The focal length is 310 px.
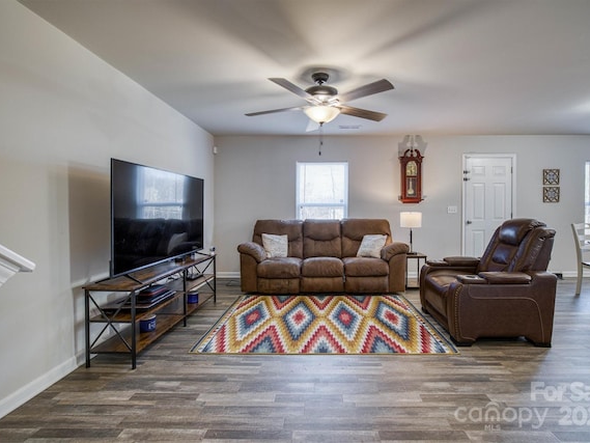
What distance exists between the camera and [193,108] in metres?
3.91

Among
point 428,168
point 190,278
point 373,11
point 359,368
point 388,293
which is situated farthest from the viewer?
point 428,168

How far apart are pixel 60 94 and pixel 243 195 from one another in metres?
3.33

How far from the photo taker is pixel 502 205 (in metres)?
5.22

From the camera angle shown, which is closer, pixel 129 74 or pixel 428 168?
pixel 129 74

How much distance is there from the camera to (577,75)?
2.80 m

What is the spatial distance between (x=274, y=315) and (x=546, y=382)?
238cm

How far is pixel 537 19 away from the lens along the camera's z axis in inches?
78.2

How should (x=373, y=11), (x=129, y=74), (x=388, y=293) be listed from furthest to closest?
(x=388, y=293) > (x=129, y=74) > (x=373, y=11)

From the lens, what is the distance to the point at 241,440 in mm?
1615

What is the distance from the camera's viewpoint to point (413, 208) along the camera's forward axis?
529cm

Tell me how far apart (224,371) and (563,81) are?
400 centimetres

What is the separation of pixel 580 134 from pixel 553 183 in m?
0.90

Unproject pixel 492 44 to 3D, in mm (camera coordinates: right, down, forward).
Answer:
(1469, -1320, 2288)

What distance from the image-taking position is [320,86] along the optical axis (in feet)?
8.80

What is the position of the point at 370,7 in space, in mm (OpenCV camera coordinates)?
(464, -1301, 1899)

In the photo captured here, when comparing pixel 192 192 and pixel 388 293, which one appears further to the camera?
pixel 388 293

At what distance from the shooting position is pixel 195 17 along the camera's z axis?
2044mm

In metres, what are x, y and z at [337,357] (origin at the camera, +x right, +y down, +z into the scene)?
(0.34, 1.08, 2.48)

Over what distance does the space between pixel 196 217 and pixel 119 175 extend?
4.65ft

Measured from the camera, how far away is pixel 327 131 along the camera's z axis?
502 cm

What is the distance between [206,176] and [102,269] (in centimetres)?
272

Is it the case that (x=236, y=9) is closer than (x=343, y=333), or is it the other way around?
(x=236, y=9)
